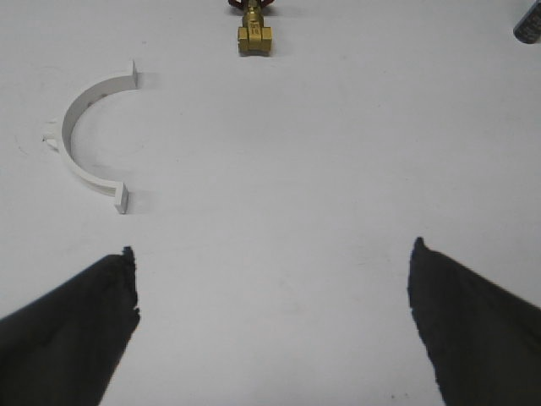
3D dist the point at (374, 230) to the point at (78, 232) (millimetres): 253
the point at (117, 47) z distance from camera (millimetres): 432
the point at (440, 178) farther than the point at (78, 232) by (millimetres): 58
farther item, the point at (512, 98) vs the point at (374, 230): point at (512, 98)
